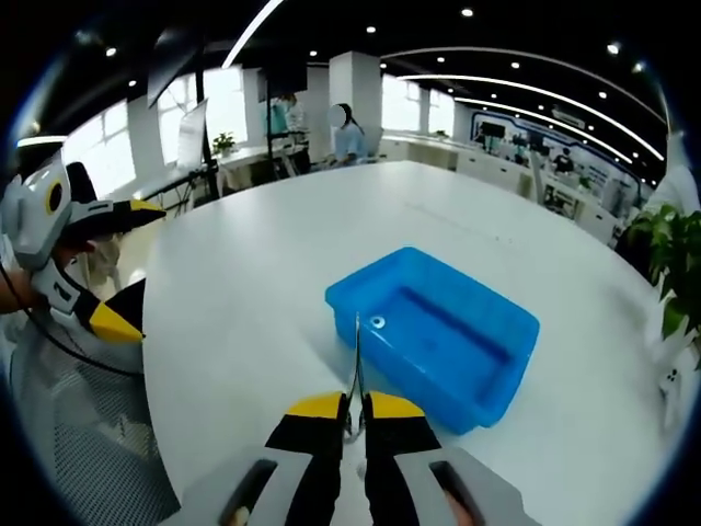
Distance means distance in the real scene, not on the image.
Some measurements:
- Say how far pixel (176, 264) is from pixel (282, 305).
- 25.5 centimeters
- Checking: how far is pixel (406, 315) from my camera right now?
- 24.1 centimeters
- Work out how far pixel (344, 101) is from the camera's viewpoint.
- 306.4 centimeters
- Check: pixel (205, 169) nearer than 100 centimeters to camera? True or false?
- true
